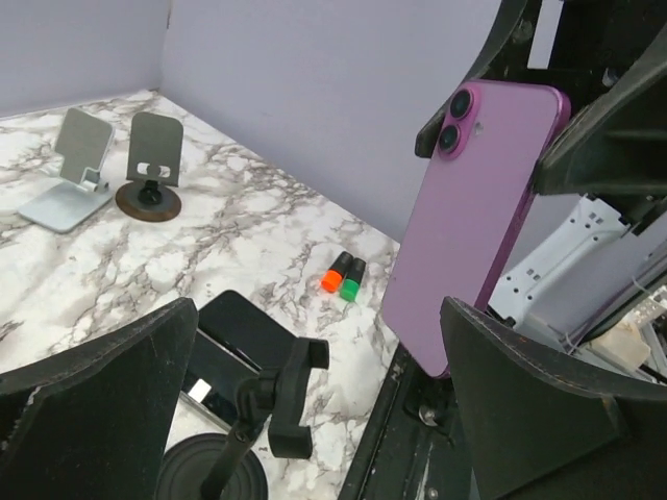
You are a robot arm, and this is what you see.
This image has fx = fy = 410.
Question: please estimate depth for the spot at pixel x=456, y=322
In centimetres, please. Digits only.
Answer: 12.9

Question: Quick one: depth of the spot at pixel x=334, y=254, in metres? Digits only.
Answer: 0.727

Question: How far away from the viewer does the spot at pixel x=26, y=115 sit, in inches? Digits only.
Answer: 26.0

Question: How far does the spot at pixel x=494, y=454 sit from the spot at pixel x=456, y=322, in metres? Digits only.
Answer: 0.041

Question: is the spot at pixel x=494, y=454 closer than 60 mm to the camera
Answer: nope

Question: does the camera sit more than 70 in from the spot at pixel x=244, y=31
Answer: nope

